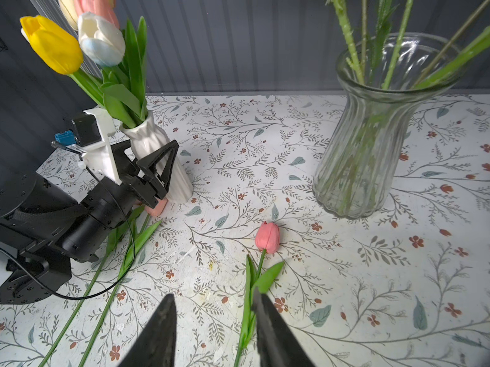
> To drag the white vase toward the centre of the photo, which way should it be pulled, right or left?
right
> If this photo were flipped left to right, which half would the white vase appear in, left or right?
right
